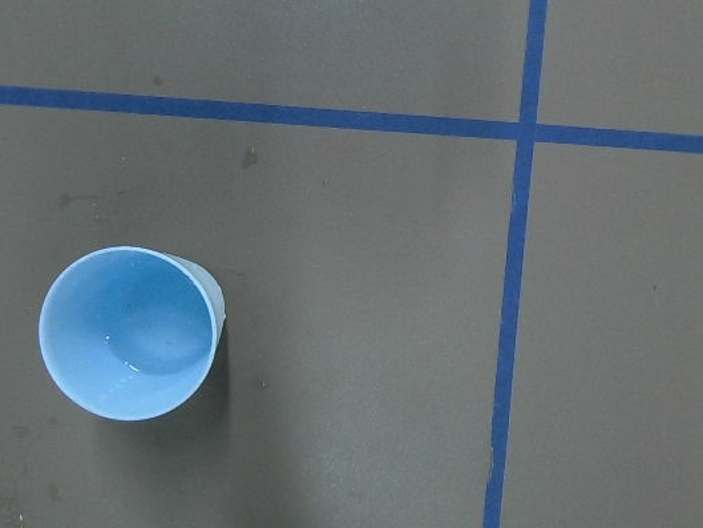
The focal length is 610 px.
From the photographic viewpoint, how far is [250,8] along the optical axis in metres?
0.336

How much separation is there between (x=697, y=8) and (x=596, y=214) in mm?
127

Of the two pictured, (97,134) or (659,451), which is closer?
(97,134)

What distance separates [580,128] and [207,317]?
23.4 centimetres

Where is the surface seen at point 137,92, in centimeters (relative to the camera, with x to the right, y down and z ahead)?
(-11.8, -9.4, 33.7)

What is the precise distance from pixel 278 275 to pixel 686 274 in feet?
0.768

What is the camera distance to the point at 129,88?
33.6cm

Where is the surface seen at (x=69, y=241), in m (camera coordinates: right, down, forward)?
(-0.158, -0.013, 0.341)

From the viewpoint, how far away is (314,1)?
0.337 meters

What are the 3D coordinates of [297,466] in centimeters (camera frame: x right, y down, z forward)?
(-3.2, 11.7, 35.4)

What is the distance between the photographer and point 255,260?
13.59 inches

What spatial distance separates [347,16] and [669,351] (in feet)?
0.868

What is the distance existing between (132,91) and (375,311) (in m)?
0.182

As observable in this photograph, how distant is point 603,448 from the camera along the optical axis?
0.360 meters

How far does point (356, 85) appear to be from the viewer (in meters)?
0.341

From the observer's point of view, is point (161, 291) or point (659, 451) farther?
point (659, 451)

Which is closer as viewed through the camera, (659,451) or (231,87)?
(231,87)

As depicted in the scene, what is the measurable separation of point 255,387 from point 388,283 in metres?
0.097

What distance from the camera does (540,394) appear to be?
35.6 centimetres

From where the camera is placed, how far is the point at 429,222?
1.139 ft

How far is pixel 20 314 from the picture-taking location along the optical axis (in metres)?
0.343
